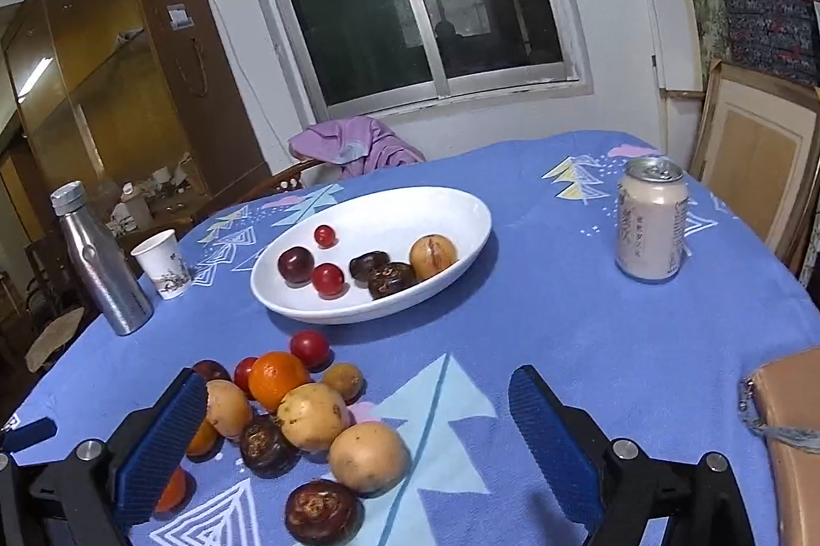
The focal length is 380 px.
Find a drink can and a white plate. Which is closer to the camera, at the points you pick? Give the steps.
Drink can: pixel (652, 204), depth ≈ 21.9 cm
White plate: pixel (389, 221), depth ≈ 47.4 cm
Depths: 21.9 < 47.4
Closer: drink can
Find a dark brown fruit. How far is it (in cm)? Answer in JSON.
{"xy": [324, 511], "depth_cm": 16.8}
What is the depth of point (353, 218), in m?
0.489
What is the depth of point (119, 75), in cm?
112.3
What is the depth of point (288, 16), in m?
1.359
